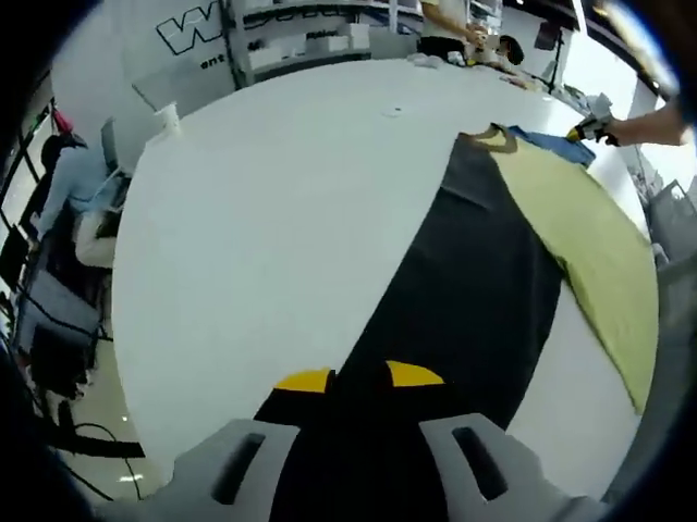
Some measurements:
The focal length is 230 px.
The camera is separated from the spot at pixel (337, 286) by 15.7cm.
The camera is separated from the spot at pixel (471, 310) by 13.6cm.
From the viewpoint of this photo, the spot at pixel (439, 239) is 16.8cm away.
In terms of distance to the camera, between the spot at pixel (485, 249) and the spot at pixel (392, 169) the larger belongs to the spot at pixel (392, 169).
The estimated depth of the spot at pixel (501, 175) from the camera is 21.5cm.
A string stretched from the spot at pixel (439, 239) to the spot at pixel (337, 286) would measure 8.5cm.
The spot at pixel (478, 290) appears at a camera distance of 14.2cm.
